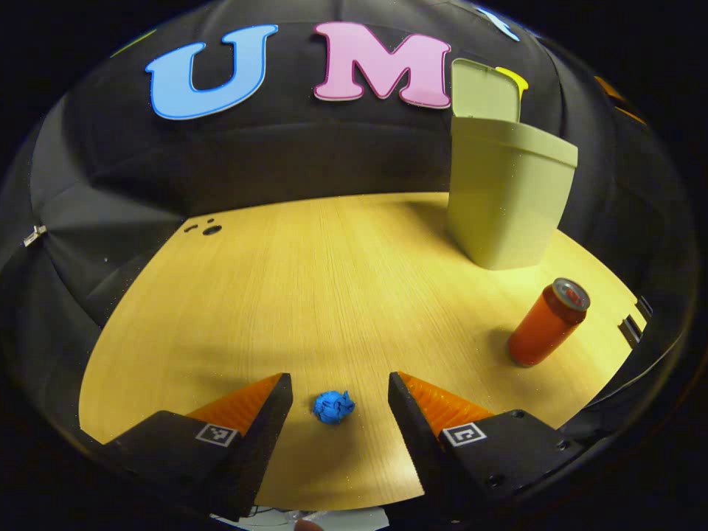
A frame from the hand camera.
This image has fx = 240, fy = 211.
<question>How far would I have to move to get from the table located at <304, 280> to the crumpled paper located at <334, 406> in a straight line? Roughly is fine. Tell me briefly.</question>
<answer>About 229 millimeters apart.</answer>
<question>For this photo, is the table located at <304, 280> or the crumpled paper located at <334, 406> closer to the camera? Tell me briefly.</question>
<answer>Should be the crumpled paper.</answer>
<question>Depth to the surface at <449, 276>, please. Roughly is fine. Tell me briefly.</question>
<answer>Roughly 368 millimeters.</answer>
